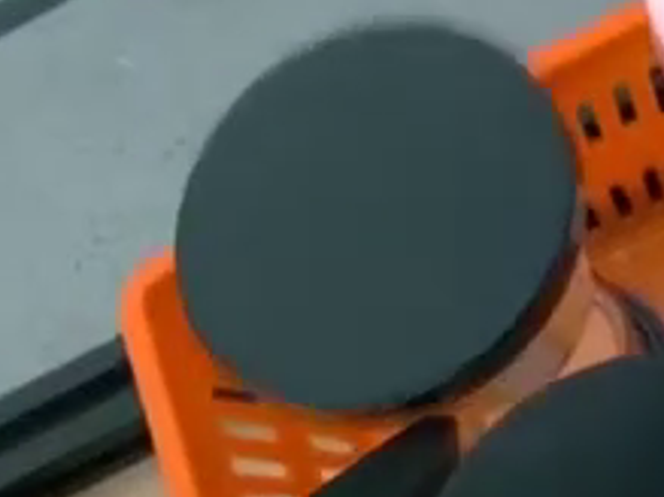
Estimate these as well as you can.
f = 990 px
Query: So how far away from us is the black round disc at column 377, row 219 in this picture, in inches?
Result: 4.0
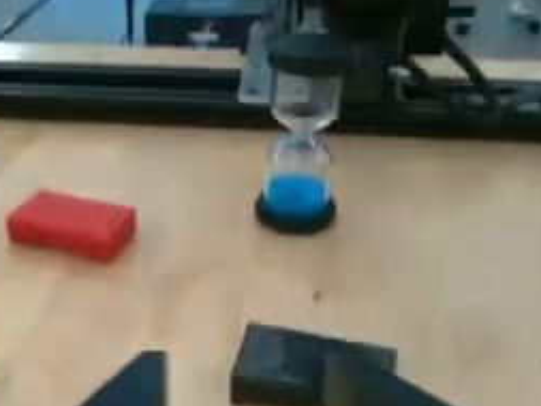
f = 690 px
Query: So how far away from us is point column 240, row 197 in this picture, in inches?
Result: 16.4
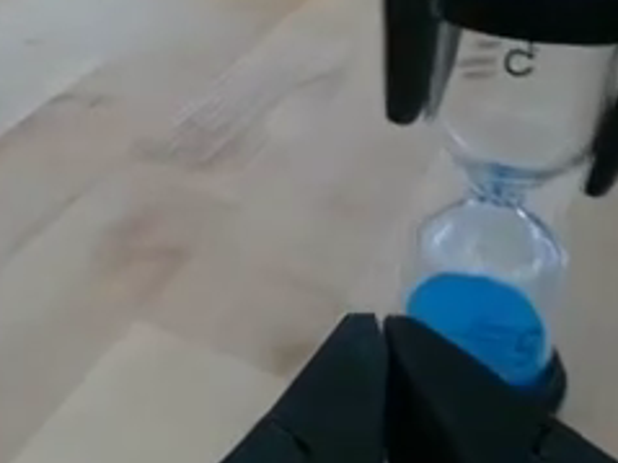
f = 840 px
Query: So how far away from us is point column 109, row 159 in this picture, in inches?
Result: 11.2
